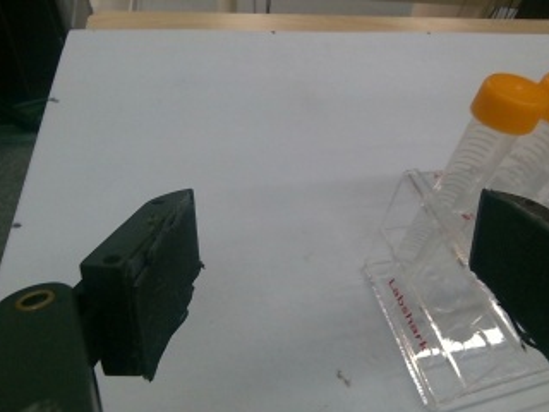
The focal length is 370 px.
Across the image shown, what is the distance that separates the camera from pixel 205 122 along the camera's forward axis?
11.36 inches

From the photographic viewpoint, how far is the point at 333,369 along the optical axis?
170 mm

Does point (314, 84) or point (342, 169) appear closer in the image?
point (342, 169)

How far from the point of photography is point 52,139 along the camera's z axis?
0.861 ft

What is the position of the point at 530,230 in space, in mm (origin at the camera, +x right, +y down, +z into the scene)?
(55, 5, 77)

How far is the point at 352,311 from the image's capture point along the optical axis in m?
0.19

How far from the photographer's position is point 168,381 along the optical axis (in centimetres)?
16.2

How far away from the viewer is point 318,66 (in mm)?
368

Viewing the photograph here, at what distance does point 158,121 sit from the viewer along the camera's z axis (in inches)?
11.25

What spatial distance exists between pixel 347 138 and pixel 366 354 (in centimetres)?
17.0

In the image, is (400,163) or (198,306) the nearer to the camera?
(198,306)

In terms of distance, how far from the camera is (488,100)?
0.11 meters

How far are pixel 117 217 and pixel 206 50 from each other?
218 mm

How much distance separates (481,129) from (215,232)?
0.15m

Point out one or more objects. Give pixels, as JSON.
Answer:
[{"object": "clear plastic rack", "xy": [450, 316]}]

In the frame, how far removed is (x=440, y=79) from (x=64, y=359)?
40.9 centimetres

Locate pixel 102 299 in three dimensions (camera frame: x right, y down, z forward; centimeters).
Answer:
(-3.0, 1.6, 6.6)

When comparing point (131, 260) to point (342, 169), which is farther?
point (342, 169)
